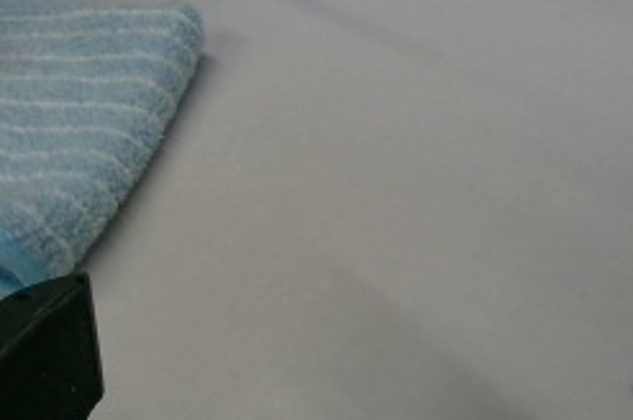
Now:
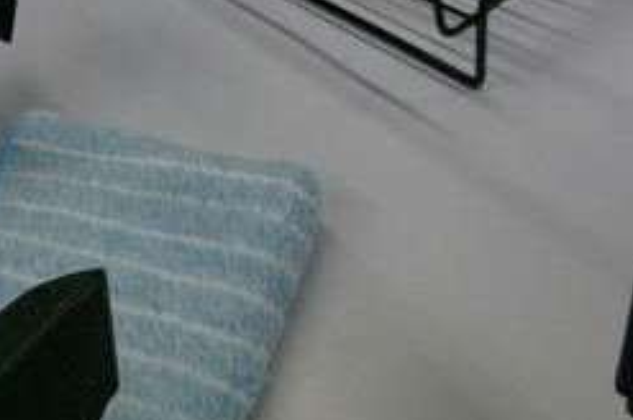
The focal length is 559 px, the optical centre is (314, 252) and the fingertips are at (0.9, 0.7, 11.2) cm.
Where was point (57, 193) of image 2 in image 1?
[7, 47]
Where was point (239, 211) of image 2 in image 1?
[139, 32]
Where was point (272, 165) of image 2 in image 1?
[165, 3]
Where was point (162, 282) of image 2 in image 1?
[83, 84]
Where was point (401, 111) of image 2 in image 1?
out of view
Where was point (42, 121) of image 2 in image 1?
out of view
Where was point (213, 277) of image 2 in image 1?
[121, 74]
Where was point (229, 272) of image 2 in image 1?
[131, 70]
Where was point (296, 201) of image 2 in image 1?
[180, 23]
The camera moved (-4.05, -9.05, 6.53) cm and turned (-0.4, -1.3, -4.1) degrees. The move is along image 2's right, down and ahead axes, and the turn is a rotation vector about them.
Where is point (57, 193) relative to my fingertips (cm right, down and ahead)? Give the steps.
Match in image 1: (7, 47)
Lens distortion: small
With the camera's turn undone = (7, 47) rotated by (0.4, 1.3, 4.1) degrees = (38, 24)
Shift in y = 24 - 193 = -169 px
Pixels from centre = 24 - 252 = -228 px
Depth = (focal length * move down - pixels from centre * move ahead) / shift = (559 * (-9.05) - (-228) * 6.53) / (-169) = (-5058.95 - (-1488.84)) / (-169) = -3570.11 / (-169) = 21.1 cm
Right of the camera = (x - centre x) * depth / focal length = (57 - 314) * 21.1 / 559 = -9.7 cm
Down from the camera = (y - centre y) * depth / focal length = (193 - 252) * 21.1 / 559 = -2.2 cm
Offset = (right, down, depth) - fingertips = (-9.7, -2.2, 21.1) - (0.9, 0.7, 11.2) = (-10.6, -2.9, 9.9) cm
Would the fingertips close on that exact spot? no
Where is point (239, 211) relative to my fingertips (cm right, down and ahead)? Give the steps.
Match in image 1: (139, 32)
Lens distortion: small
With the camera's turn undone = (139, 32) rotated by (0.4, 1.3, 4.1) degrees = (169, 17)
Shift in y = 17 - 211 = -194 px
Pixels from centre = 17 - 252 = -235 px
Depth = (focal length * move down - pixels from centre * move ahead) / shift = (559 * (-9.05) - (-235) * 6.53) / (-194) = (-5058.95 - (-1534.55)) / (-194) = -3524.4 / (-194) = 18.2 cm
Right of the camera = (x - centre x) * depth / focal length = (239 - 314) * 18.2 / 559 = -2.4 cm
Down from the camera = (y - centre y) * depth / focal length = (211 - 252) * 18.2 / 559 = -1.3 cm
Offset = (right, down, depth) - fingertips = (-2.4, -1.3, 18.2) - (0.9, 0.7, 11.2) = (-3.3, -2.0, 7.0) cm
Would the fingertips close on that exact spot? no
